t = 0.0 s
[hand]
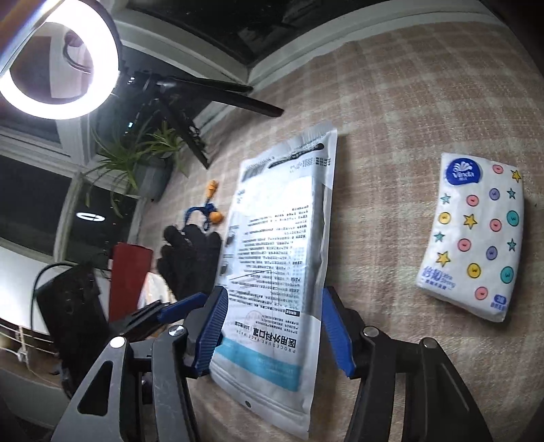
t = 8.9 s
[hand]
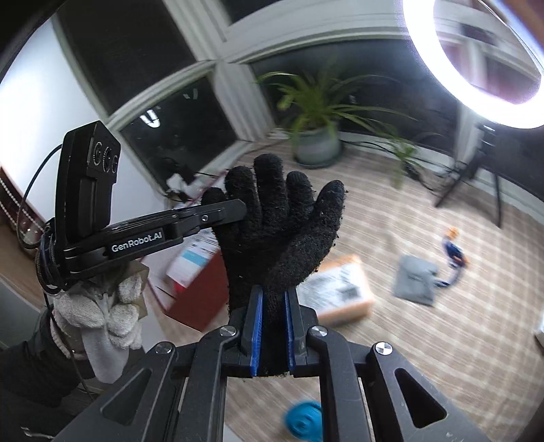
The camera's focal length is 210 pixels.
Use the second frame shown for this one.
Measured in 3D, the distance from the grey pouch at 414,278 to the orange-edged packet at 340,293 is 12.7 cm.
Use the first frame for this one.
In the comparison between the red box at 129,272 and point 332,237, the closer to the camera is point 332,237.
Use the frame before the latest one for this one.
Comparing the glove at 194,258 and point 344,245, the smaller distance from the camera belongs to point 344,245.
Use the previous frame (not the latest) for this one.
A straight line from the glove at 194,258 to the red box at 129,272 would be 33.1 cm long.
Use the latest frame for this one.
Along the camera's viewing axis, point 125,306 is 13.6 cm out.
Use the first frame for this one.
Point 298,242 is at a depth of 13.5 cm.
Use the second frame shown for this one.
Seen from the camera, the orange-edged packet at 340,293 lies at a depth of 26.4 cm.
